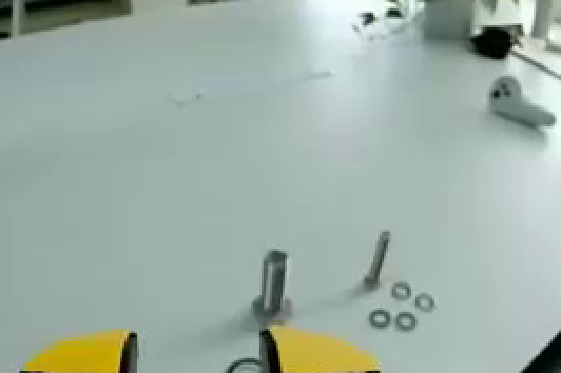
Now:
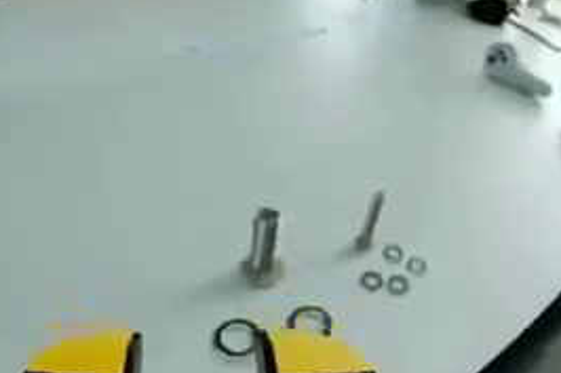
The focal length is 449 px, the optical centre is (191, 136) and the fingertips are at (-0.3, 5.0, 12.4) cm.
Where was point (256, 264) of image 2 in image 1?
[266, 305]
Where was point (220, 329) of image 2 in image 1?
[231, 368]
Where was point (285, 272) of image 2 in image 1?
[294, 313]
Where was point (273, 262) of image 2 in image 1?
[282, 303]
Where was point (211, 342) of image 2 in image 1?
out of view
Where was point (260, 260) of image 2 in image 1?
[270, 301]
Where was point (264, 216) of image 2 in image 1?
[273, 258]
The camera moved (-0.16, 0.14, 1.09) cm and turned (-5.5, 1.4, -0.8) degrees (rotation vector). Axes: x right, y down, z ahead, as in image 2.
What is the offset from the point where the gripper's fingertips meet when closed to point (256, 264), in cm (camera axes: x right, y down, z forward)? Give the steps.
Same point in image 1: (266, 305)
Lens distortion: small
With the camera's turn undone = (266, 305) rotated by (5.5, -1.4, 0.8) degrees = (251, 258)
Shift in y = 258 - 264 = -6 px, too small to triangulate
Depth ≈ 33.2 cm
Right of the camera ≈ 5.0 cm
Down from the camera ≈ 9.9 cm
Offset = (right, down, depth) - fingertips = (5.0, 9.9, 33.2) - (-0.3, 5.0, 12.4) = (5.3, 4.9, 20.8) cm
Is that point where the fingertips would close? no
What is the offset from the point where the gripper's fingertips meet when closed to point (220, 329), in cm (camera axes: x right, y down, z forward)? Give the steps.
Same point in image 1: (231, 368)
Lens distortion: too large to triangulate
Depth ≈ 30.7 cm
Right of the camera ≈ 2.1 cm
Down from the camera ≈ 14.2 cm
Offset = (right, down, depth) - fingertips = (2.1, 14.2, 30.7) - (-0.3, 5.0, 12.4) = (2.4, 9.2, 18.3) cm
Is that point where the fingertips would close? no
